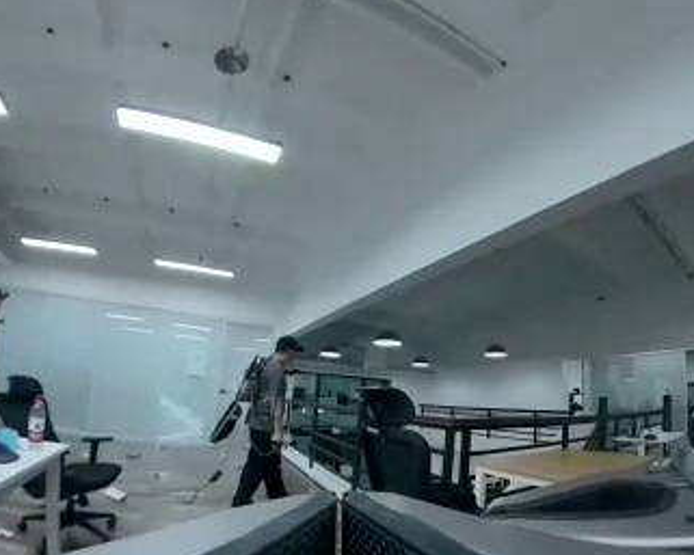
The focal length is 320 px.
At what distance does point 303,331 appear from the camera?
5.157 metres

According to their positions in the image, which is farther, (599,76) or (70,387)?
(70,387)

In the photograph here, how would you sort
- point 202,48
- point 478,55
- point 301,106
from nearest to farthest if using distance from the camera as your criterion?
1. point 478,55
2. point 202,48
3. point 301,106

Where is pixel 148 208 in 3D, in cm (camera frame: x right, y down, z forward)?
(-316.5, -120.1, 482.2)

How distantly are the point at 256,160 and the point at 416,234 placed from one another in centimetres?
219.1

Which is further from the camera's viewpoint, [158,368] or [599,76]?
[158,368]

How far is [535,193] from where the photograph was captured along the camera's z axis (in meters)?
1.770

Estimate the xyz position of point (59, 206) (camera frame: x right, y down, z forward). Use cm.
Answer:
(-473.6, -137.7, 444.1)

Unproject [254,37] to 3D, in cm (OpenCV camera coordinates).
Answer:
(-71.2, -193.7, 233.9)

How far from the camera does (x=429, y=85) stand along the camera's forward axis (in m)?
2.685

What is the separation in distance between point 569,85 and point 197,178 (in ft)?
13.378

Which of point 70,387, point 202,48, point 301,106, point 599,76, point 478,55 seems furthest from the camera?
point 70,387

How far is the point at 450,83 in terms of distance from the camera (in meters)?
2.631

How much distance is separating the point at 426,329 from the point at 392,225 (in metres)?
4.094

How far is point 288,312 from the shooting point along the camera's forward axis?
6.083 meters

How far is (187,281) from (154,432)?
2.760 m

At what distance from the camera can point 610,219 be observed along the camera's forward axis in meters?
3.774

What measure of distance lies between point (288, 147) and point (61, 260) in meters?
4.694

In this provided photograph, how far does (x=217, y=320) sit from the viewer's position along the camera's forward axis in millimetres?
5726

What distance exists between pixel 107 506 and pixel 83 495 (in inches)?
26.17

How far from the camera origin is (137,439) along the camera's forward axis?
14.386 ft

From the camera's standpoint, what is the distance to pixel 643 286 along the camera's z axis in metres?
4.839
